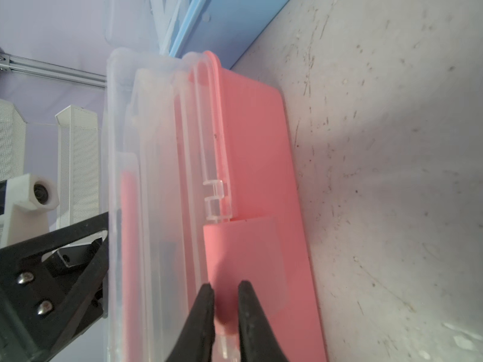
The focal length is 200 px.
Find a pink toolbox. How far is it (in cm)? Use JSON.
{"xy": [205, 216], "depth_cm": 11.3}
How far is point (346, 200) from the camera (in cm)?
12.9
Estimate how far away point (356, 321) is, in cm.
12.4
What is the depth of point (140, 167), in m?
0.109
